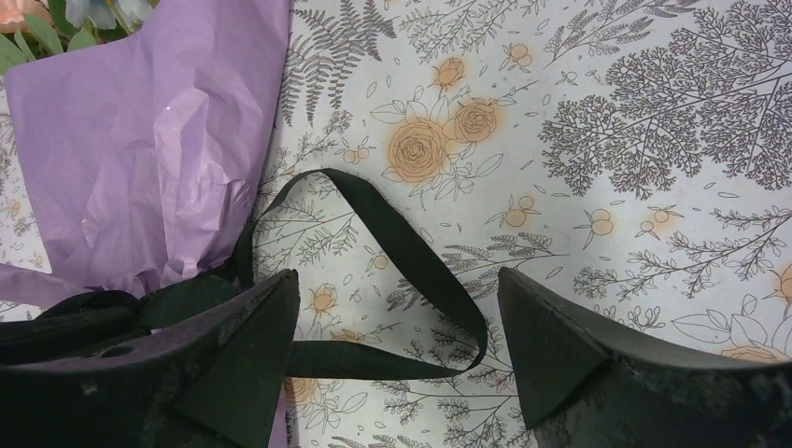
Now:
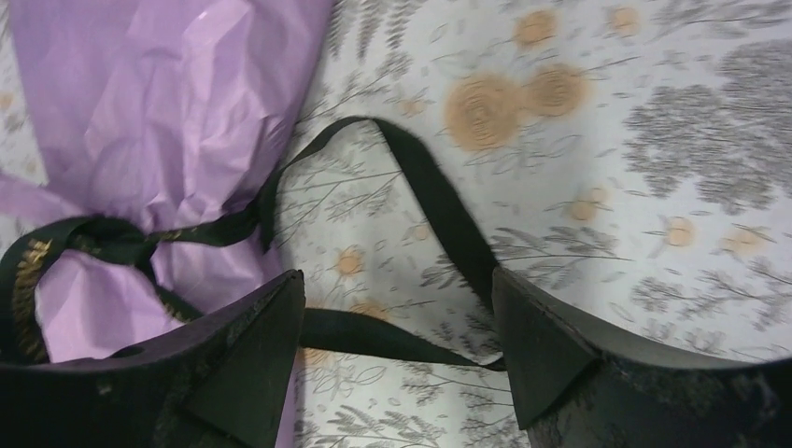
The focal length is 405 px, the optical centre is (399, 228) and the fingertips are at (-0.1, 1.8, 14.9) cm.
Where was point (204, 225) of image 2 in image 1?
[184, 282]
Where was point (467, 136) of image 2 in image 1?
[407, 171]
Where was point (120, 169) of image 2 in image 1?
[114, 248]
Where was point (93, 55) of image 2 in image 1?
[84, 156]
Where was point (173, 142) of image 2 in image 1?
[155, 217]
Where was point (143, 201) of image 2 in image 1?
[134, 271]
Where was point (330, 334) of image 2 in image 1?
[315, 362]
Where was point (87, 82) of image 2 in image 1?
[80, 179]
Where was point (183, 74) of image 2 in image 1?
[157, 158]
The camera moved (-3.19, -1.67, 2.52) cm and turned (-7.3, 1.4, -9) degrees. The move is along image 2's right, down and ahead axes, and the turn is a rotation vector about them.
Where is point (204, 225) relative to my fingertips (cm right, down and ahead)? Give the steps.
Match in image 1: (184, 282)
Lens distortion: small
With the camera's turn undone = (184, 282) rotated by (7.3, -1.4, 9) degrees = (170, 195)
Parallax in x = 170 - 204 = -34 px
Pixels from centre = 170 - 399 = -229 px
Depth = (focal length · move right - pixels from centre · move ahead) / parallax = (405 · (-3.19) - (-229) · 2.52) / (-34) = (-1291.95 - (-577.08)) / (-34) = -714.87 / (-34) = 21.0 cm
Right of the camera = (x - centre x) · depth / focal length = (204 - 399) · 21.0 / 405 = -10.1 cm
Down from the camera = (y - centre y) · depth / focal length = (225 - 228) · 21.0 / 405 = -0.2 cm
From the fingertips = (right, down, depth) - fingertips = (-10.1, -0.2, 21.0) - (-0.1, 1.8, 14.9) = (-10.0, -2.0, 6.1) cm
Would closing now pinch that exact spot? no
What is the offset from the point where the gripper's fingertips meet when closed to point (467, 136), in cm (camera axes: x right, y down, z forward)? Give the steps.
Match in image 1: (407, 171)
Lens distortion: small
With the camera's turn undone = (407, 171) rotated by (7.3, -1.4, 9) degrees = (410, 119)
Parallax in x = 410 - 467 = -57 px
Pixels from centre = 410 - 399 = 11 px
Depth = (focal length · move right - pixels from centre · move ahead) / parallax = (405 · (-3.19) - 11 · 2.52) / (-57) = (-1291.95 - 27.72) / (-57) = -1319.67 / (-57) = 23.2 cm
Right of the camera = (x - centre x) · depth / focal length = (467 - 399) · 23.2 / 405 = 3.9 cm
Down from the camera = (y - centre y) · depth / focal length = (136 - 228) · 23.2 / 405 = -5.3 cm
From the fingertips = (right, down, depth) - fingertips = (3.9, -5.3, 23.2) - (-0.1, 1.8, 14.9) = (4.0, -7.1, 8.3) cm
Would closing now pinch that exact spot? no
